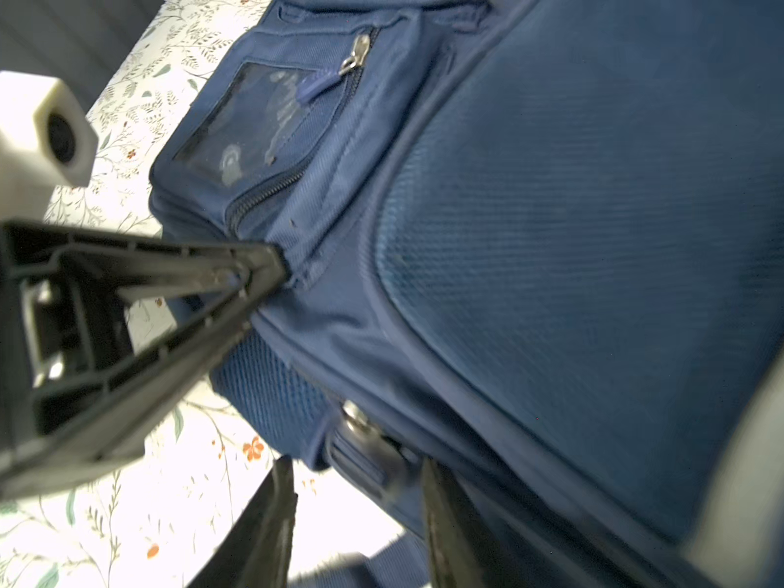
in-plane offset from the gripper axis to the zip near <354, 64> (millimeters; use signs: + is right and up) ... [-1, 104]
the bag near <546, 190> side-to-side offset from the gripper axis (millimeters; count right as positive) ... 47
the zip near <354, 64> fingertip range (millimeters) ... 155
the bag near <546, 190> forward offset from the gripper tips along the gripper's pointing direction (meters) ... 0.020
